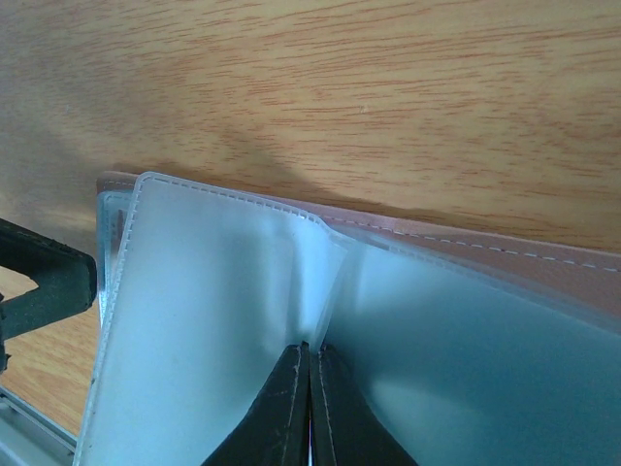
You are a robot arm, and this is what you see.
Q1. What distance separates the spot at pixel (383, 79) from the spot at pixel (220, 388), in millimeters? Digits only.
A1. 90

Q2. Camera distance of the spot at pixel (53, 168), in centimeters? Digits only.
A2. 14.8

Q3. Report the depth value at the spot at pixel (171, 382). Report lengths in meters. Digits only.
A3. 0.114

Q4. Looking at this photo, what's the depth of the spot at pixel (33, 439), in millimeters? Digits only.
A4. 216

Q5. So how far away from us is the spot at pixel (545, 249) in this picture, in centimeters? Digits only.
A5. 7.0

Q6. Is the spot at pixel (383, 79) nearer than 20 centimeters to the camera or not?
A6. Yes.

